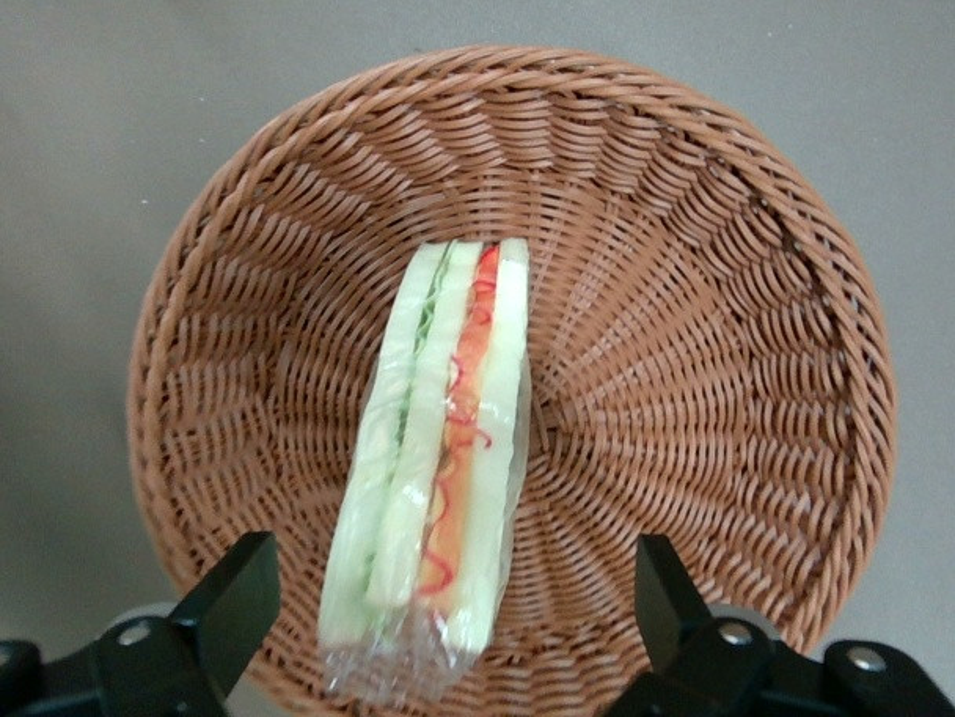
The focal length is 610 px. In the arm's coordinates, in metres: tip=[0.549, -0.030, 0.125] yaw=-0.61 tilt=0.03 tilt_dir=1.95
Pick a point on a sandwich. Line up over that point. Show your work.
Sandwich: pixel (432, 466)
Spot straight below the gripper: (465, 525)
Gap right in the image ~ -0.011 m
Gap up in the image ~ 0.013 m
Image right, in the arm's axes = (cos(yaw), sin(yaw)) = (cos(-0.61), sin(-0.61)) = (0.820, -0.573)
Image up, in the arm's axes = (-sin(yaw), cos(yaw)) = (0.573, 0.820)
Move = gap right * image right + gap up * image up = -0.011 * (0.820, -0.573) + 0.013 * (0.573, 0.820) = (-0.002, 0.017) m
Goal = tip + move = (0.549, -0.030) + (-0.002, 0.017) = (0.547, -0.013) m
Distance to move = sqrt((-0.002)**2 + 0.017**2) = 0.017 m
Lined up before the move (within 0.02 m)? 0.017 < 0.02, so yes
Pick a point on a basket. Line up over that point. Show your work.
Basket: pixel (715, 277)
Spot straight below the gripper: (465, 525)
Gap right in the image ~ 0.100 m
Gap up in the image ~ 0.066 m
Image right, in the arm's axes = (cos(yaw), sin(yaw)) = (cos(-0.61), sin(-0.61)) = (0.820, -0.573)
Image up, in the arm's axes = (-sin(yaw), cos(yaw)) = (0.573, 0.820)
Move = gap right * image right + gap up * image up = 0.100 * (0.820, -0.573) + 0.066 * (0.573, 0.820) = (0.120, -0.003) m
Goal = tip + move = (0.549, -0.030) + (0.120, -0.003) = (0.669, -0.033) m
Distance to move = sqrt(0.120**2 + (-0.003)**2) = 0.120 m
Lined up before the move (within 0.02 m)? 0.120 >= 0.02, so no
